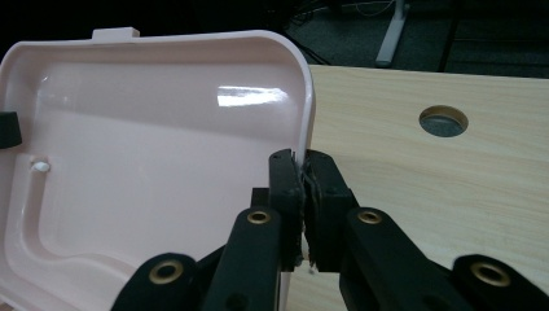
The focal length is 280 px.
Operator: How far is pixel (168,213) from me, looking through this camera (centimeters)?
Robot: 16.9
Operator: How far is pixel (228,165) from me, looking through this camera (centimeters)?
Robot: 15.9
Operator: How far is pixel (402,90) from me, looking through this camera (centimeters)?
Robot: 36.6
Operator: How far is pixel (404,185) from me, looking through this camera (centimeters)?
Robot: 28.6
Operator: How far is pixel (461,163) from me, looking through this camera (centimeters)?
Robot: 28.6
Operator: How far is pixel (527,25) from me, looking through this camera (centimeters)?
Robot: 125.6
